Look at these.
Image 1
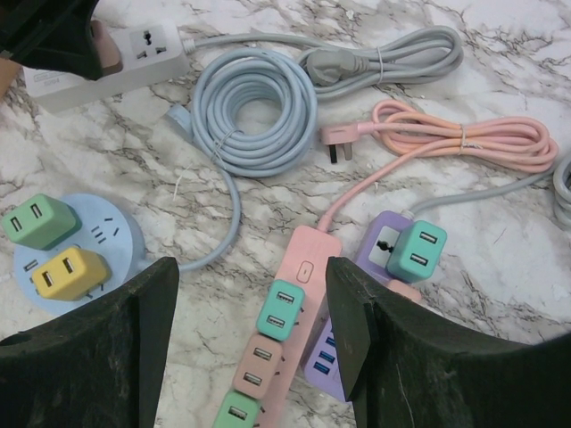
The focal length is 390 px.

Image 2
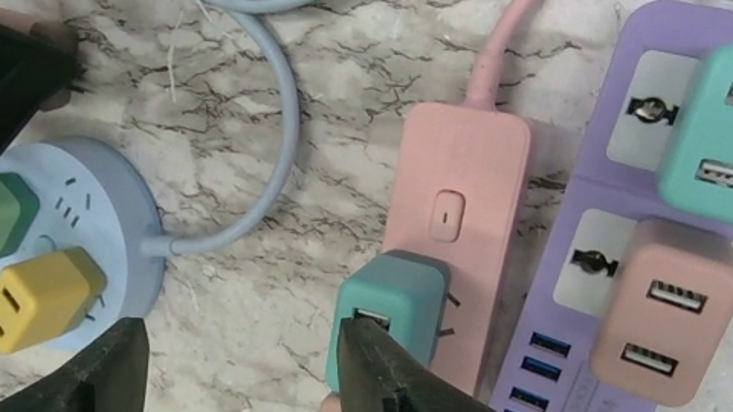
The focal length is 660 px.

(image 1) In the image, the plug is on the left.
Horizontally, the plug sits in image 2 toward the right.
